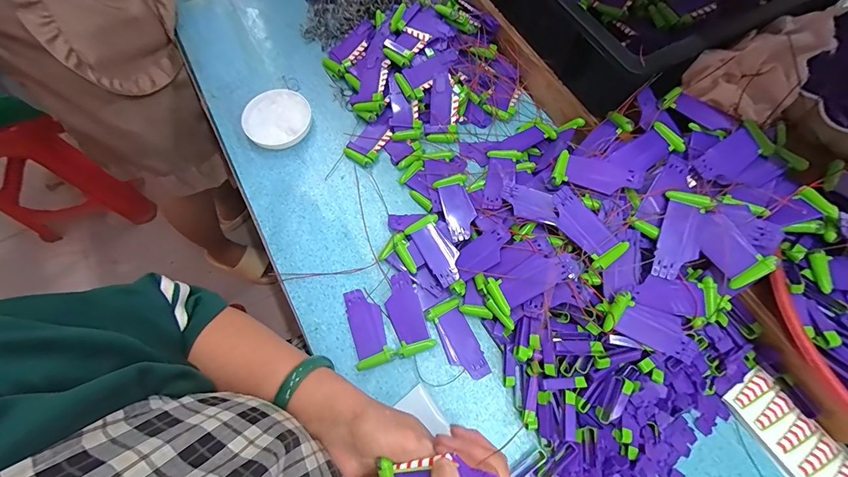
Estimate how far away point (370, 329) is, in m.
0.414
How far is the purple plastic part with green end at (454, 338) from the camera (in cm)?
41.1
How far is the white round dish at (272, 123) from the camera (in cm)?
51.7
